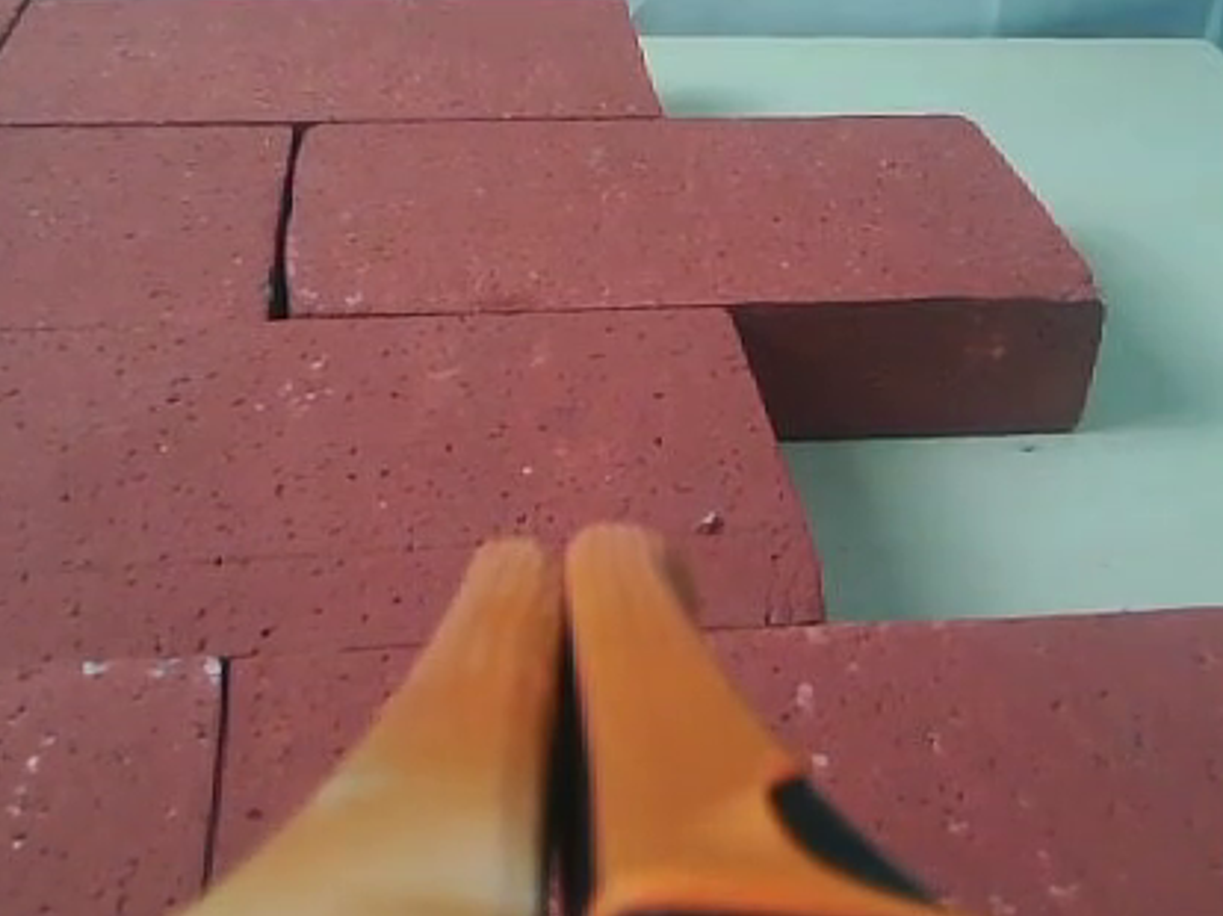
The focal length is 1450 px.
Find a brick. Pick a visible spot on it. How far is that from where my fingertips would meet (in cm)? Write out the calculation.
Where the fingertips would meet: pixel (571, 642), depth: about 12.0 cm
Brick: pixel (899, 282), depth: about 42.3 cm
Forward = object depth - fingertip depth = 42.3 - 12.0 = 30.3 cm
Right of the fingertips: about 9.4 cm
Down from the fingertips: about -2.4 cm
Straight-line distance = sqrt(forward^2 + right^2 + down^2) = sqrt(30.3^2 + 9.4^2 + (-2.4)^2) = 31.8 cm
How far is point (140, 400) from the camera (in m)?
0.36
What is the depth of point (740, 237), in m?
0.44
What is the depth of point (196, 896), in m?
0.25
